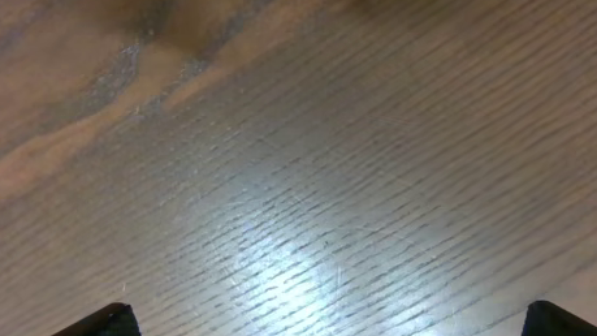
Point (475, 123) appears at a camera distance of 0.171 m.
Point (316, 141) appears at a camera distance of 0.175 m.
Point (595, 223) appears at a camera distance of 0.182 m.
Point (372, 78) appears at a camera distance of 0.167 m.
Point (477, 240) appears at a camera distance of 0.186 m.
Point (286, 302) appears at a camera distance of 0.197 m.
The camera sees point (325, 287) at a depth of 0.194 m.
The Euclidean distance from point (286, 302) to point (475, 123) measures 0.116 m.
